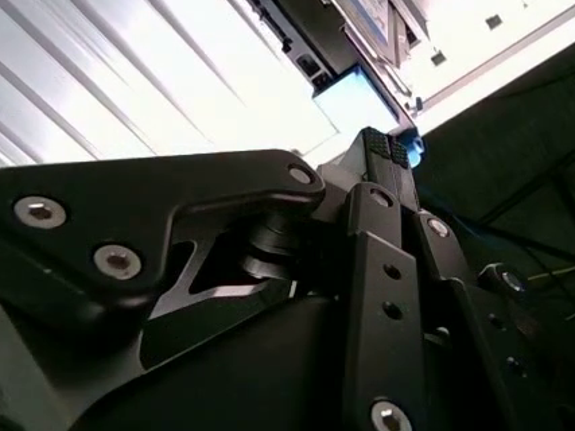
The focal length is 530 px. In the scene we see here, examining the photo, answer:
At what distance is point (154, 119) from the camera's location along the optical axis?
1.253 feet

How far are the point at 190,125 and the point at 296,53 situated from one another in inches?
8.32

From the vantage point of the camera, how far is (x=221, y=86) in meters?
0.361

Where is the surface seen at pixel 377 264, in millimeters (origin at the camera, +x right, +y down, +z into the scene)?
(16, 9, 94)

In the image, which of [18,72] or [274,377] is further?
[18,72]

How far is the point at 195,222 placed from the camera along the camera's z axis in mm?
94

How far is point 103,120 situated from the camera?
38.8 cm

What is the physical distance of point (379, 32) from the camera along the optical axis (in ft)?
0.689

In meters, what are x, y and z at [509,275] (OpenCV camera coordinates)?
(0.051, 0.014, 0.118)

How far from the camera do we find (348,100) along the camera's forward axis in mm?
185

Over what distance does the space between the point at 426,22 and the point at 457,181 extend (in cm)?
104.4

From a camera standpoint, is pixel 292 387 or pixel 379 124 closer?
pixel 292 387

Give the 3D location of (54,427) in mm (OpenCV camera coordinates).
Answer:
(-28, 26, 68)

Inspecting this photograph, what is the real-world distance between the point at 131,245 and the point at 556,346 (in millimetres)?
81

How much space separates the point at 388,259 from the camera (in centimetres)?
9.8

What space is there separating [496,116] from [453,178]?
0.188m

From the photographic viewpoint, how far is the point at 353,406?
0.064 metres

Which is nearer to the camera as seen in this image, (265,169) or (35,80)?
(265,169)

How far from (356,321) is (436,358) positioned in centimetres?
2.0

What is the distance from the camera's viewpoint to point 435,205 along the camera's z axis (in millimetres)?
1345

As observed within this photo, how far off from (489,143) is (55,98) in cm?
106.0

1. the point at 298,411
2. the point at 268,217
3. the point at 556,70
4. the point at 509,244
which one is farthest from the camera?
the point at 509,244

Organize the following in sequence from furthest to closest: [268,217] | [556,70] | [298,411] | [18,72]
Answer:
[556,70] → [18,72] → [268,217] → [298,411]
